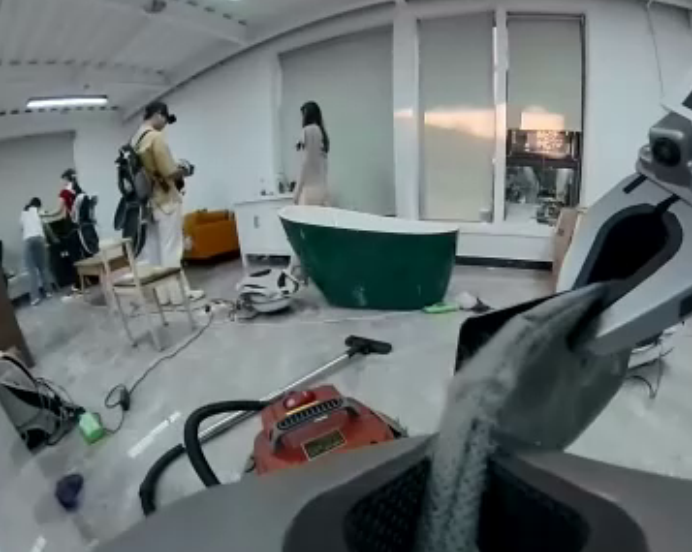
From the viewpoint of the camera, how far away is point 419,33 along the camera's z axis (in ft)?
8.32

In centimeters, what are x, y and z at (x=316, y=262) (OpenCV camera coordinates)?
(-19.0, -8.8, 198.4)

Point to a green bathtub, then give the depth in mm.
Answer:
(369,256), 1803 mm

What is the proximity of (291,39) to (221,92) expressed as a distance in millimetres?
1257

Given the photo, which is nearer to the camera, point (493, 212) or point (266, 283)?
point (266, 283)

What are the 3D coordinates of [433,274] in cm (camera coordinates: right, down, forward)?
(54.7, -1.6, 181.2)

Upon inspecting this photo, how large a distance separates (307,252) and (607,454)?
6.234ft

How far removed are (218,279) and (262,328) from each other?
1.65 metres

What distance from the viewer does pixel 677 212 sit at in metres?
0.08

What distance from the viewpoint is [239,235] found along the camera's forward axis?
361.3cm

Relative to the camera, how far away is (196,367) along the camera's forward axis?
1591mm

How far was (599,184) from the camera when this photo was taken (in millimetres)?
1994

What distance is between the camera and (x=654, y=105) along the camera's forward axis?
4.796 feet

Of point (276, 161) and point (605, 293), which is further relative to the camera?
point (276, 161)

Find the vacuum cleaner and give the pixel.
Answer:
[311,429]

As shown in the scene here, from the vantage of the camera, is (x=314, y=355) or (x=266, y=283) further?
(x=266, y=283)

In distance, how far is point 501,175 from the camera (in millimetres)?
2488

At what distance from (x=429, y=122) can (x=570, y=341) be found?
10.333 feet

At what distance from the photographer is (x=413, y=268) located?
177.7 centimetres
